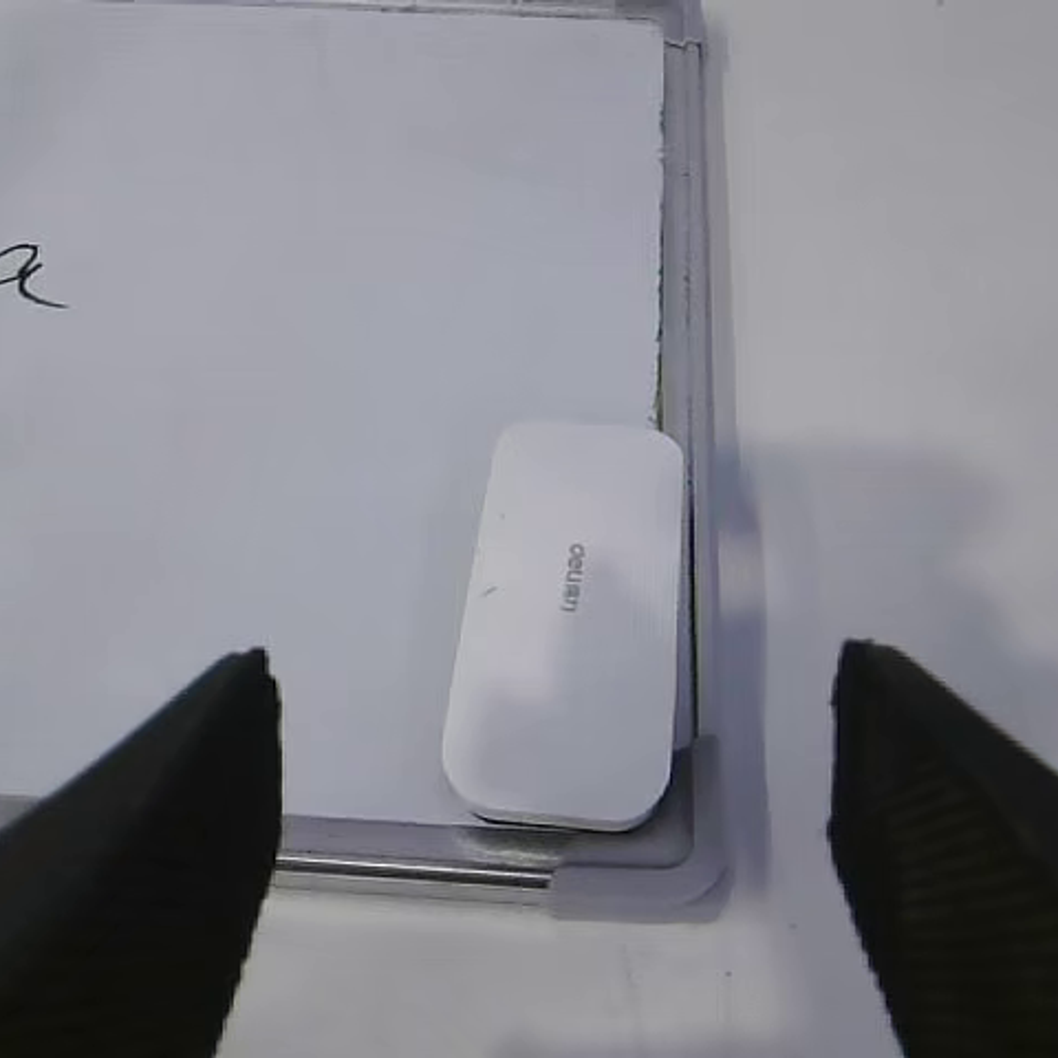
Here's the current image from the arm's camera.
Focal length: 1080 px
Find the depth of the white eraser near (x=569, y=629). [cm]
It's roughly 30.4 centimetres from the lens.
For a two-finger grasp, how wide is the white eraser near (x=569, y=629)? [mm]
That'd be about 61 millimetres.
